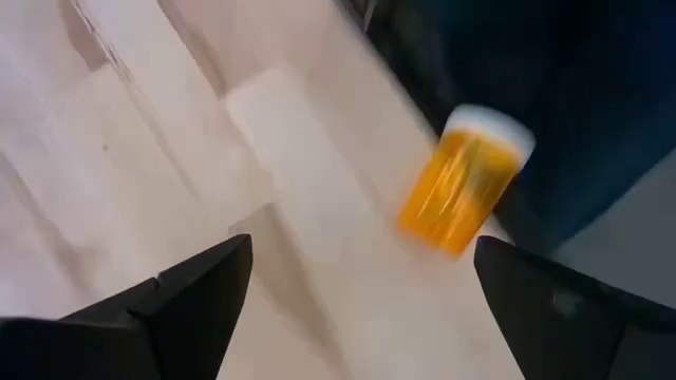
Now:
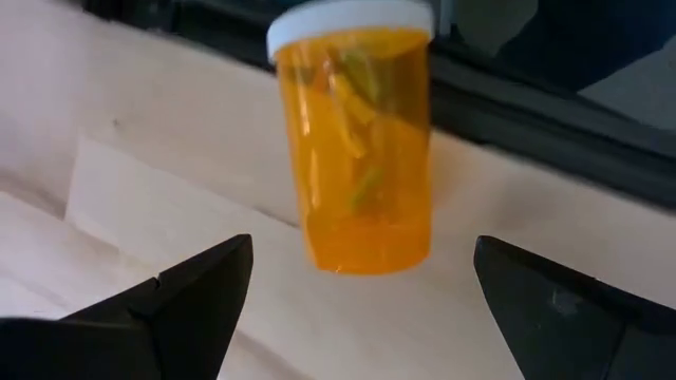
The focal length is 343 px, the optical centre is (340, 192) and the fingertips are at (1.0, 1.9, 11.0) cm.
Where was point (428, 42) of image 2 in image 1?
[516, 173]
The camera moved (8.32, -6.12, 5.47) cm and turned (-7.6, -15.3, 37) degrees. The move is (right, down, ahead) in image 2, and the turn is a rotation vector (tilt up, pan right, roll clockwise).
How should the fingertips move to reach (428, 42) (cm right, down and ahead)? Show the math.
Match in image 1: (516, 173)
Lens distortion: small
Without the rotation = (516, 173) rotated by (7.6, 15.3, -37) degrees = (579, -39)
Shift in x = 579 − 428 = 151 px
Pixels from centre = 579 − 340 = 239 px
Depth = (focal length × move right − pixels from centre × move ahead) / shift = (343 × 8.32 − 239 × 5.47) / 151 = (2853.76 − 1307.33) / 151 = 1546.43 / 151 = 10.2 cm
Right of the camera = (x − centre x) × depth / focal length = (428 − 340) × 10.2 / 343 = 2.6 cm
Down from the camera = (y − centre y) × depth / focal length = (42 − 192) × 10.2 / 343 = -4.5 cm
From the fingertips = (right, down, depth) − fingertips = (2.6, -4.5, 10.2) − (1.0, 1.9, 11.0) = (1.6, -6.4, -0.8) cm
Between the fingers? no
